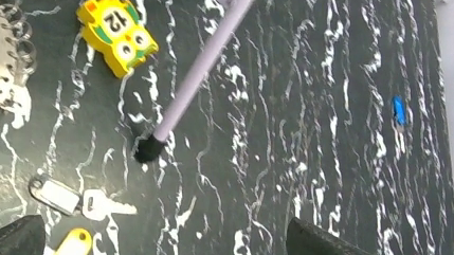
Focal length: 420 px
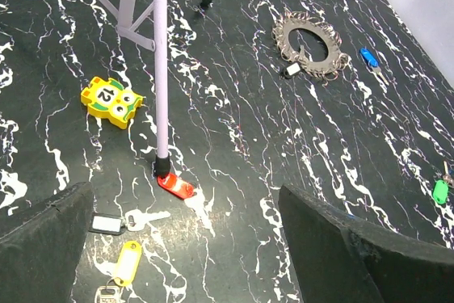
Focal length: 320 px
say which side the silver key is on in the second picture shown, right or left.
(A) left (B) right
A
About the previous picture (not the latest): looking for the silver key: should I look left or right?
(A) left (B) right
A
